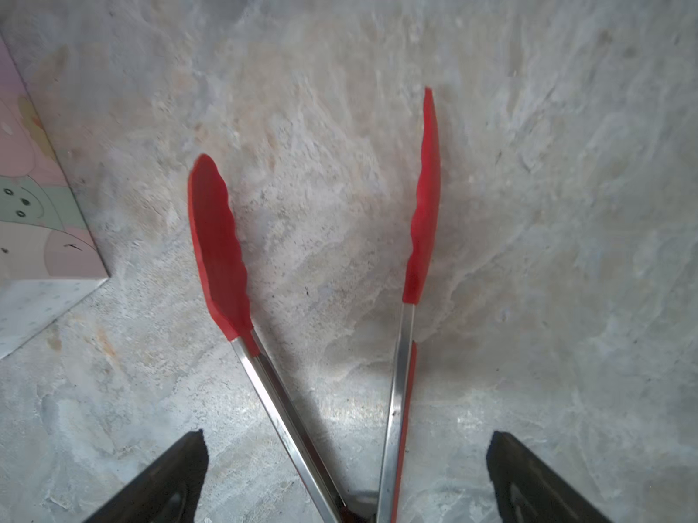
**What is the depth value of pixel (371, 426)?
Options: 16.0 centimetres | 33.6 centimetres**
16.0 centimetres

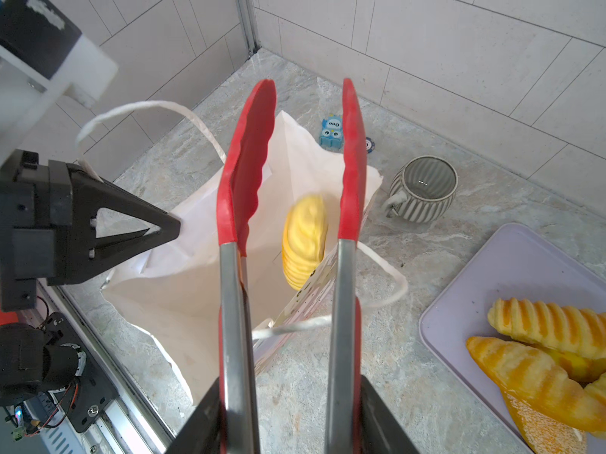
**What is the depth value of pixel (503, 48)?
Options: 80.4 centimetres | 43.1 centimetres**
43.1 centimetres

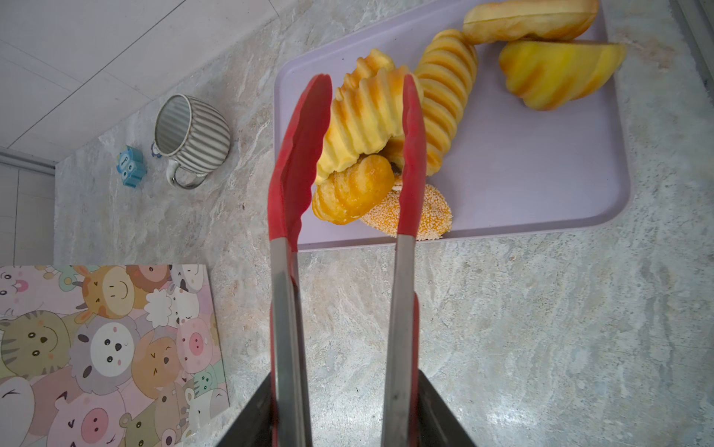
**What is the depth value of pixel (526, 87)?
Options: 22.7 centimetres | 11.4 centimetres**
22.7 centimetres

